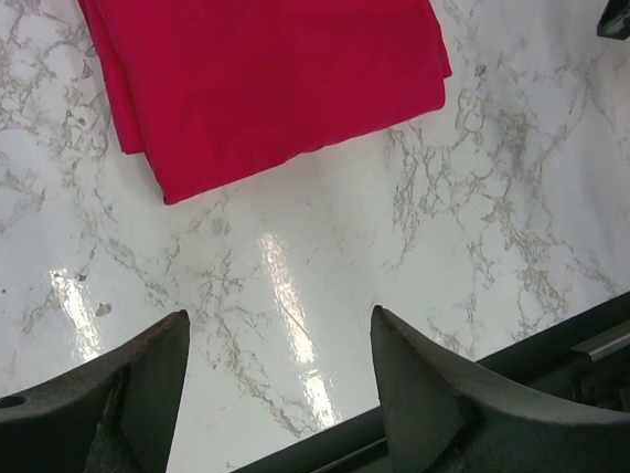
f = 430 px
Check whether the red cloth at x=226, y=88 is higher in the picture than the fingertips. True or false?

true

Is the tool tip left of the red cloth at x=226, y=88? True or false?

false

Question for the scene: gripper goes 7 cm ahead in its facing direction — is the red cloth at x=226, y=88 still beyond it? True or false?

true

